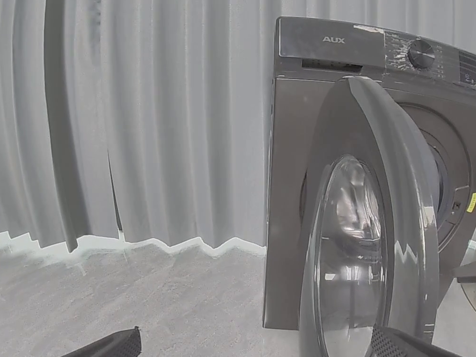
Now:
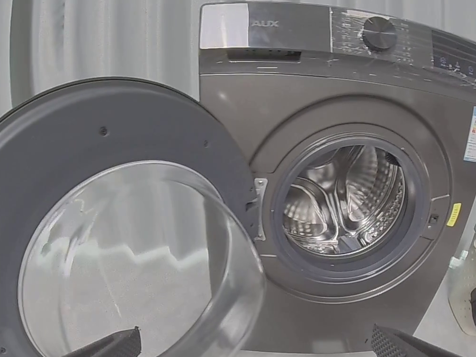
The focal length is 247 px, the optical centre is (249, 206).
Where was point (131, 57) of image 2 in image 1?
[173, 55]
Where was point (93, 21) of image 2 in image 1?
[130, 19]
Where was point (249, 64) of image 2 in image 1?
[320, 72]
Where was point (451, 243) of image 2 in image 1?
[469, 227]
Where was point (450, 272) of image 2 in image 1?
[461, 262]
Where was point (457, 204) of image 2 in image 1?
[475, 193]
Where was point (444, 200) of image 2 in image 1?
[464, 190]
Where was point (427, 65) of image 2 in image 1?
[455, 80]
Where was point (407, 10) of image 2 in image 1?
[423, 21]
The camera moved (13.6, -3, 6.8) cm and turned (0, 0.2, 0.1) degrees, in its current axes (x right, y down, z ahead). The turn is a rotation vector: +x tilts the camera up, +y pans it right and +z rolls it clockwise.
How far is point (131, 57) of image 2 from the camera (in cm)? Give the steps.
In image 1: (173, 55)
Lens distortion: too large to triangulate
Depth by eye ≈ 83.7 cm
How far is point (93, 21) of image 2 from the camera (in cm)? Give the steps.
In image 1: (130, 19)
Lens distortion: too large to triangulate
Depth by eye ≈ 76.1 cm
